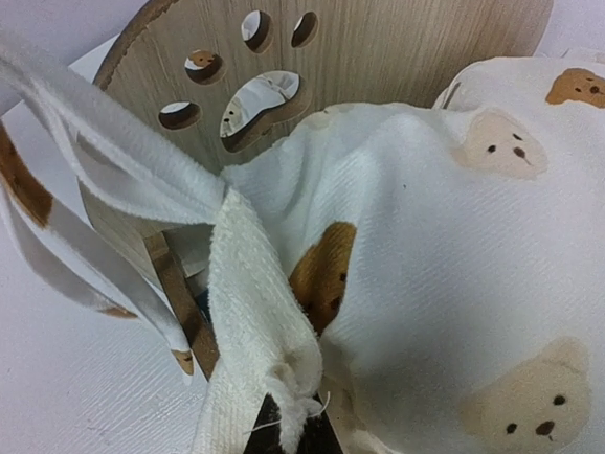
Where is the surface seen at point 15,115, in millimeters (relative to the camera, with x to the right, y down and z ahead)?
(-433, -169, 405)

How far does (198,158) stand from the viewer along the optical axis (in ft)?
0.55

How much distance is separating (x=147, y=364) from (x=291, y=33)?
275 mm

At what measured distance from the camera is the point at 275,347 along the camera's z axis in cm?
9.2

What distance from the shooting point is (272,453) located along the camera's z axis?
6.3 centimetres

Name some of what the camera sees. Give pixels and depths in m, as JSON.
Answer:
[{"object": "headboard", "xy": [402, 36], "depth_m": 0.168}]

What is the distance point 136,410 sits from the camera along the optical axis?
257mm

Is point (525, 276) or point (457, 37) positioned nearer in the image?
point (525, 276)

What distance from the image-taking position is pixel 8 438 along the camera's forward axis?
228 mm

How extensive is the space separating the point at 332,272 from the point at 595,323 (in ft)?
0.29

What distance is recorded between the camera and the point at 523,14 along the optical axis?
204 millimetres

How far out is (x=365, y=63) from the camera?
173 mm

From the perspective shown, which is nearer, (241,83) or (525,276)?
(525,276)

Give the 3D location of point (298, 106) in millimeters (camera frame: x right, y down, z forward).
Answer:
(-2, -61, 176)

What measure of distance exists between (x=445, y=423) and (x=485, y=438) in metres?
0.01

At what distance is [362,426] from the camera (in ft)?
0.33

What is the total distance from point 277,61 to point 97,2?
0.50m

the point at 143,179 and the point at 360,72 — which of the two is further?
the point at 360,72
